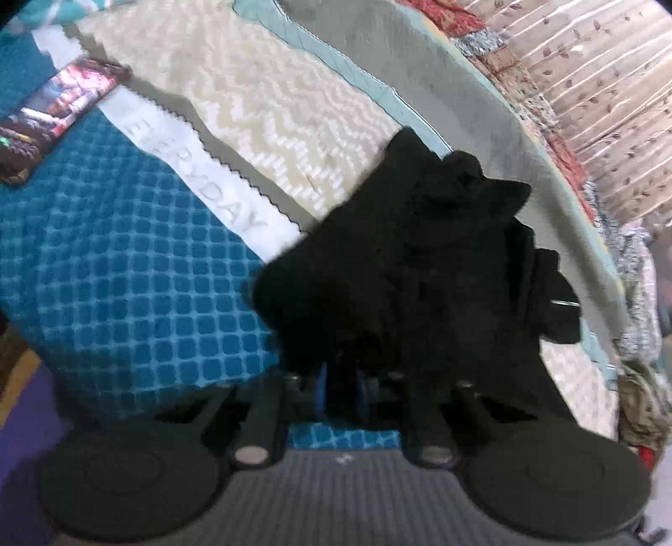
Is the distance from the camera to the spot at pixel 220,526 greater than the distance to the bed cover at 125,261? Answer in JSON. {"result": false}
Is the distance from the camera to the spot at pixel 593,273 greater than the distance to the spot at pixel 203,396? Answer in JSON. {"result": true}
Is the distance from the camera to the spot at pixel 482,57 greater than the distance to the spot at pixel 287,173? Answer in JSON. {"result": true}
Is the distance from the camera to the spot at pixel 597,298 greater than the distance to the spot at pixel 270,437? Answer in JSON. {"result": true}
